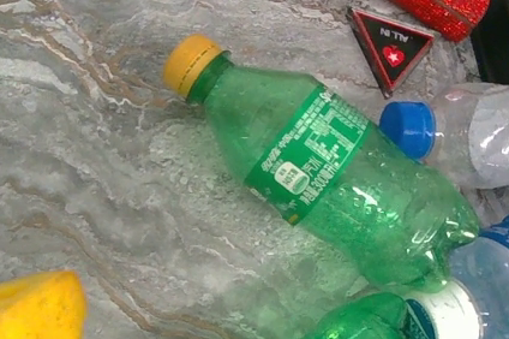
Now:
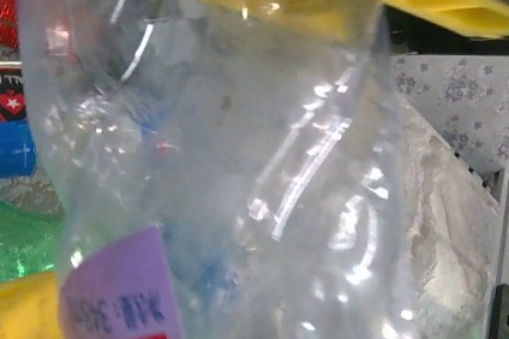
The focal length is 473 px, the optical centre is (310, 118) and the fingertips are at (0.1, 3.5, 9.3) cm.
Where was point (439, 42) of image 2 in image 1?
out of view
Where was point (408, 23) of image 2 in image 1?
out of view
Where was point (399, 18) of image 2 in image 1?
out of view
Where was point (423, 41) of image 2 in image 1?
out of view
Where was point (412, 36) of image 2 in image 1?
out of view
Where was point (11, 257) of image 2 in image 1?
[390, 179]
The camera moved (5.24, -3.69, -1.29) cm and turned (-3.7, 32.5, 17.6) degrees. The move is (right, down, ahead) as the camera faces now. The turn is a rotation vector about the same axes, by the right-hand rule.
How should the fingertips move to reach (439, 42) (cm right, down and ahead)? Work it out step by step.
In image 1: out of view, so can't triangulate
Depth ≈ 11.8 cm
Right of the camera = (x - centre x) · depth / focal length = (439 - 310) · 11.8 / 473 = 3.2 cm
Down from the camera = (y - centre y) · depth / focal length = (42 - 118) · 11.8 / 473 = -1.9 cm
From the fingertips = (right, down, depth) - fingertips = (3.2, -1.9, 11.8) - (0.1, 3.5, 9.3) = (3.1, -5.4, 2.5) cm
Is that point where the fingertips would close? no
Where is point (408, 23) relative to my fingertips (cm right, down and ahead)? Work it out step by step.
In image 1: out of view, so can't triangulate
Depth ≈ 12.3 cm
Right of the camera = (x - centre x) · depth / focal length = (408 - 310) · 12.3 / 473 = 2.5 cm
Down from the camera = (y - centre y) · depth / focal length = (23 - 118) · 12.3 / 473 = -2.5 cm
From the fingertips = (right, down, depth) - fingertips = (2.5, -2.5, 12.3) - (0.1, 3.5, 9.3) = (2.4, -6.0, 3.0) cm
Is that point where the fingertips would close? no
